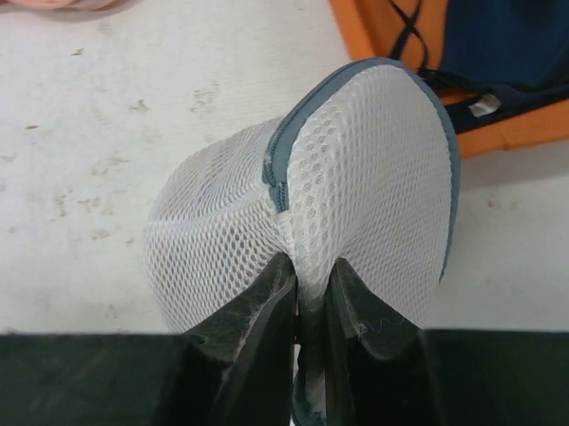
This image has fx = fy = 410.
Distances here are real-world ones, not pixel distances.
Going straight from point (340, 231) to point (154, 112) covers 34.4 cm.
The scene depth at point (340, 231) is 13.2 cm.
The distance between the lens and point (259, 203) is 14.5 cm.
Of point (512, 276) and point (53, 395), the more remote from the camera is point (512, 276).
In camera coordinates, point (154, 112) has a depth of 42.4 cm.
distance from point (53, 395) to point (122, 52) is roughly 46.6 cm
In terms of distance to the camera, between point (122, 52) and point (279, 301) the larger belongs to point (122, 52).
